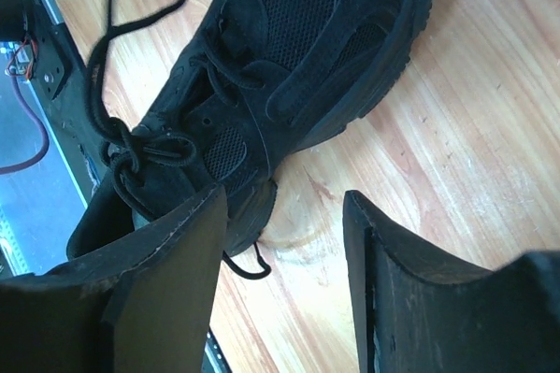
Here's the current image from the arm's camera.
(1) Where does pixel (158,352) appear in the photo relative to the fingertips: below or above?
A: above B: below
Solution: B
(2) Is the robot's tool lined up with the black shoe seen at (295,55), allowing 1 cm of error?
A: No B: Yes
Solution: A
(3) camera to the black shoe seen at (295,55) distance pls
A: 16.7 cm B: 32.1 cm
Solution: A
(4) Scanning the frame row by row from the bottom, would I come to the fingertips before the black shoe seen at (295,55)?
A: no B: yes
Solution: B
